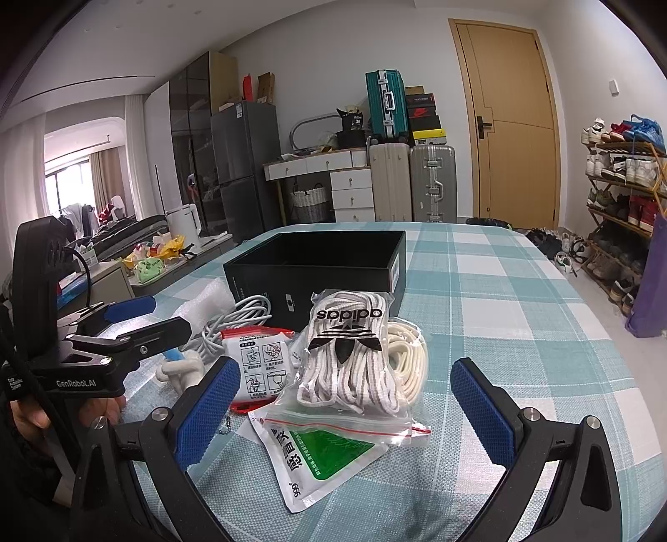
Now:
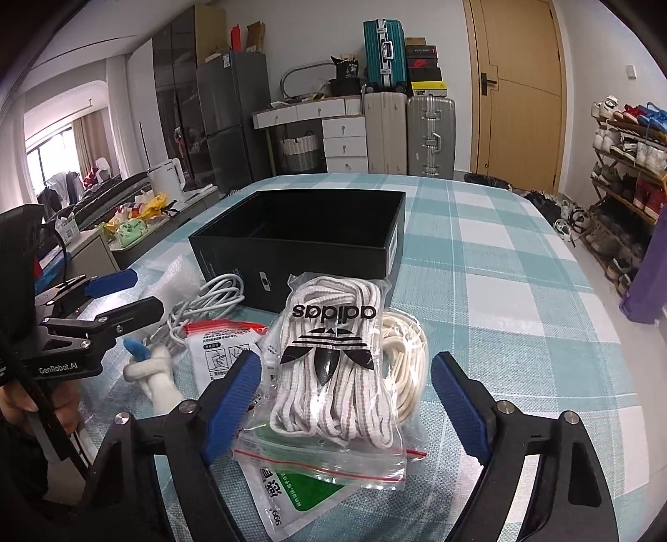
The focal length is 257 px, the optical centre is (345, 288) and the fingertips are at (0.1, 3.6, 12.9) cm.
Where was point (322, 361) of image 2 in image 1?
[341, 347]
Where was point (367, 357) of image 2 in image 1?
[376, 343]
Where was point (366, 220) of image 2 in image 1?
[373, 250]
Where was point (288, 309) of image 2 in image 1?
[312, 315]
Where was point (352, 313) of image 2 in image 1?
[363, 314]
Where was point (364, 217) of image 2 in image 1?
[371, 248]
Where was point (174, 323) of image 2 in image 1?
[208, 334]
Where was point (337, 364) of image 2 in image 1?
[352, 350]
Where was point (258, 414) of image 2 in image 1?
[287, 391]
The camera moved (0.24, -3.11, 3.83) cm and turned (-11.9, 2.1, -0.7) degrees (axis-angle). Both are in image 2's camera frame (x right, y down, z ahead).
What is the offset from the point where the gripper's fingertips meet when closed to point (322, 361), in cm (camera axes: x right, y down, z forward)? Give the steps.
Match in image 1: (341, 347)
Lens distortion: small
With the camera's turn undone = (341, 347) rotated by (11.9, -2.1, 0.7) degrees = (331, 293)
Disparity in y = 293 - 361 = -68 px
Pixels from centre = 293 - 288 = 5 px
Depth = (focal length × move down - pixels from centre × move ahead) / disparity = (257 × (-3.11) - 5 × 3.83) / (-68) = (-799.27 - 19.15) / (-68) = -818.42 / (-68) = 12.0 cm
Right of the camera = (x - centre x) × depth / focal length = (322 - 345) × 12.0 / 257 = -1.1 cm
Down from the camera = (y - centre y) × depth / focal length = (361 - 288) × 12.0 / 257 = 3.4 cm
From the fingertips = (right, down, depth) - fingertips = (-1.1, 3.4, 12.0) - (0.1, 3.6, 12.9) = (-1.2, -0.2, -0.9) cm
Would the fingertips close on that exact spot? yes
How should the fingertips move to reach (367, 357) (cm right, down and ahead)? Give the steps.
Match in image 1: (376, 343)
Lens distortion: small
With the camera's turn undone = (376, 343) rotated by (11.9, -2.1, 0.7) degrees = (366, 289)
Disparity in y = 289 - 357 = -68 px
Pixels from centre = 289 - 288 = 1 px
Depth = (focal length × move down - pixels from centre × move ahead) / disparity = (257 × (-3.11) - 1 × 3.83) / (-68) = (-799.27 - 3.83) / (-68) = -803.1 / (-68) = 11.8 cm
Right of the camera ≈ 1.1 cm
Down from the camera ≈ 3.3 cm
From the fingertips = (right, down, depth) - fingertips = (1.1, 3.3, 11.8) - (0.1, 3.6, 12.9) = (1.0, -0.3, -1.1) cm
Would the fingertips close on that exact spot? yes
